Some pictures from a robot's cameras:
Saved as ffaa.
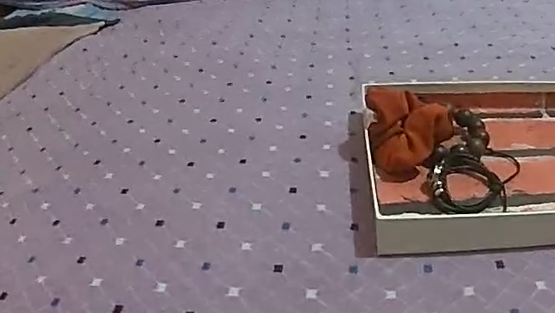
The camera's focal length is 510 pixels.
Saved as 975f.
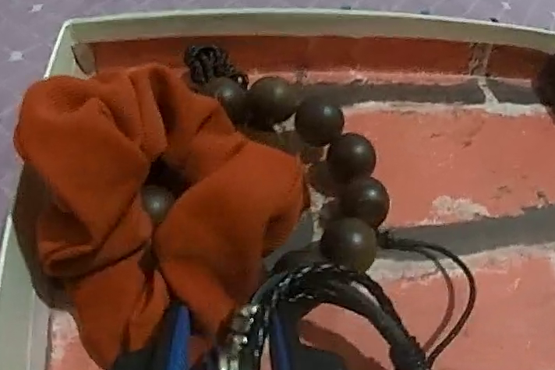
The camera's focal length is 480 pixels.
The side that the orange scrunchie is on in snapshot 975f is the left.
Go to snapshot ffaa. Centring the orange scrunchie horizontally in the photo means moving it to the left.
